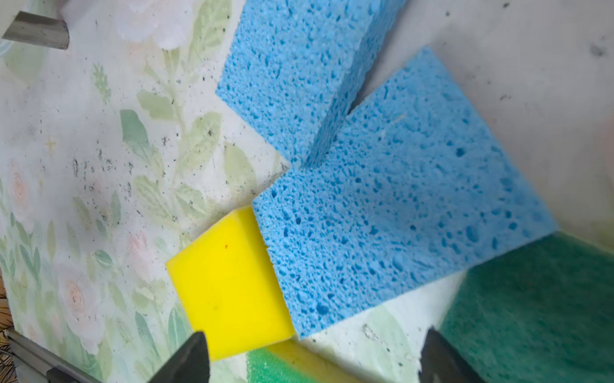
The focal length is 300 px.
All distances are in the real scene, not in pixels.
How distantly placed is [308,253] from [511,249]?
0.086 metres

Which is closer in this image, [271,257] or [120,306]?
[271,257]

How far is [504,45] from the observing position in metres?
0.109

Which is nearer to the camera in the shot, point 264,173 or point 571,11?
point 571,11

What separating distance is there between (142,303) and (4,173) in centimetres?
34.7

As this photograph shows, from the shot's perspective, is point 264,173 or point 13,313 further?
point 13,313

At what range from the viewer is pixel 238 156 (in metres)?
0.193

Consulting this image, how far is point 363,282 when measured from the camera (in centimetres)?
13.2

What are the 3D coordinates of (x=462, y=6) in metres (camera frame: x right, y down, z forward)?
(0.063, -0.070, 0.115)

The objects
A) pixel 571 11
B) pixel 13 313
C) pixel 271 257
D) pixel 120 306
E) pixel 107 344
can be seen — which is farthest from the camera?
pixel 13 313

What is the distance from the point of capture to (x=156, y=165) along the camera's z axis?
0.792ft

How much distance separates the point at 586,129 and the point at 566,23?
0.036 meters

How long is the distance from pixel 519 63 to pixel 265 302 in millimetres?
156

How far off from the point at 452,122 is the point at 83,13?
0.320 m

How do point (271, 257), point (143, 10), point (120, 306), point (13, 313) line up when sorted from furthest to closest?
point (13, 313) → point (120, 306) → point (143, 10) → point (271, 257)

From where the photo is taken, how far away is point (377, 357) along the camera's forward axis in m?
0.166

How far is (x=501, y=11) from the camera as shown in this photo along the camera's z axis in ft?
0.354

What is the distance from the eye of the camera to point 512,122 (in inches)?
4.44

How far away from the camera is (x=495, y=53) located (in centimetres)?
11.1

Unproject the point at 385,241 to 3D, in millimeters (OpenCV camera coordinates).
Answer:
(33, 19, 124)

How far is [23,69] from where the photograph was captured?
0.346 metres

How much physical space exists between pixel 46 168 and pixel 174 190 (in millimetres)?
241

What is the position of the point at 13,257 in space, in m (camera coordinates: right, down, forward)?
(-0.465, 0.095, 0.488)
